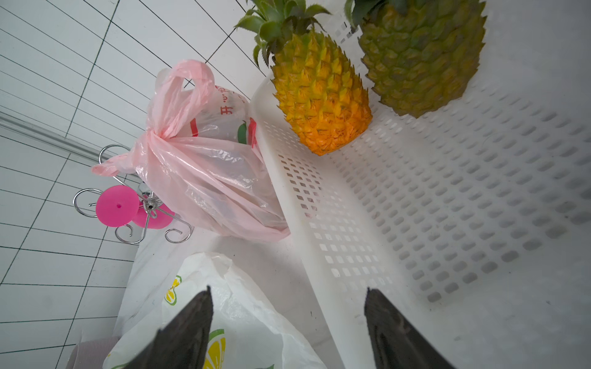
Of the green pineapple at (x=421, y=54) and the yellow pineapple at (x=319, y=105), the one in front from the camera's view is the green pineapple.
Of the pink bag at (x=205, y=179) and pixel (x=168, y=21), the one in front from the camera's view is the pink bag at (x=205, y=179).
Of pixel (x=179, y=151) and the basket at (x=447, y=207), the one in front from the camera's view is the basket at (x=447, y=207).
